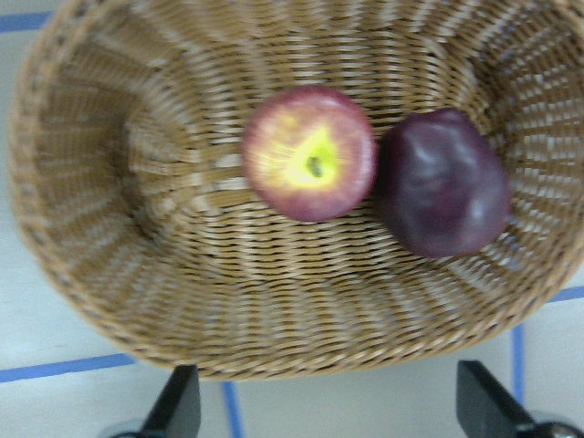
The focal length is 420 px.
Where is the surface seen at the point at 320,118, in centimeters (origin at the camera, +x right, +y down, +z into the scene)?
(1.4, -5.2, 21.7)

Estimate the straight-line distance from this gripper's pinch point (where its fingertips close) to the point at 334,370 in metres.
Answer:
0.106

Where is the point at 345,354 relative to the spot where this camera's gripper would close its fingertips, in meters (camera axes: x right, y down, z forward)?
(0.020, 0.026, 0.101)

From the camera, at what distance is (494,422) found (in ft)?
0.387

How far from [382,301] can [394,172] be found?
0.313 ft

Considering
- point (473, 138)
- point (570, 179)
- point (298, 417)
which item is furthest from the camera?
point (298, 417)

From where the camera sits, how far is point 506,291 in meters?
0.282

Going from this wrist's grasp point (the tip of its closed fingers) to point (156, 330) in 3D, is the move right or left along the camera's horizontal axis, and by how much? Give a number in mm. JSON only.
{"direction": "left", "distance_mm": 94}

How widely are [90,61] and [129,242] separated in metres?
0.115

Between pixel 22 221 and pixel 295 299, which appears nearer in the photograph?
pixel 22 221

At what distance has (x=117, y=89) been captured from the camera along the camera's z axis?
26.0cm

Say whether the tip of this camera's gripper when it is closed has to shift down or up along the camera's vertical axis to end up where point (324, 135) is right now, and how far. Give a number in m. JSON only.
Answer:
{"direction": "up", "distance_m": 0.101}

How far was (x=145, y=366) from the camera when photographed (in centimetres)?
31.9

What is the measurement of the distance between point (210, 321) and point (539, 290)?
21.2 centimetres

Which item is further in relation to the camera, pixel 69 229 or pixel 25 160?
pixel 69 229

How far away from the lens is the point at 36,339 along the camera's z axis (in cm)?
30.6

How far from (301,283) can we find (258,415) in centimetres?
12.1

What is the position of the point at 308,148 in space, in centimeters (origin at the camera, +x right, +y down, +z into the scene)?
(0.8, -3.6, 21.8)

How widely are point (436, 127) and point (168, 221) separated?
0.181 meters

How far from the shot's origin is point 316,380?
1.101 feet

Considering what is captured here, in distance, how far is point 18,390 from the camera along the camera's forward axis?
313 millimetres

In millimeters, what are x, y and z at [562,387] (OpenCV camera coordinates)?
(230, 144, 361)

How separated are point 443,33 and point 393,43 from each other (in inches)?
1.29

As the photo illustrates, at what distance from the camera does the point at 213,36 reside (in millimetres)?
264

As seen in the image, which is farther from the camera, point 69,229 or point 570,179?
point 570,179

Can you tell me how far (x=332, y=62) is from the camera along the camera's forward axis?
28.3 centimetres

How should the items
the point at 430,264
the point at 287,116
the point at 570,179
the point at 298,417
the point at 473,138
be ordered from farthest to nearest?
the point at 298,417, the point at 430,264, the point at 570,179, the point at 473,138, the point at 287,116
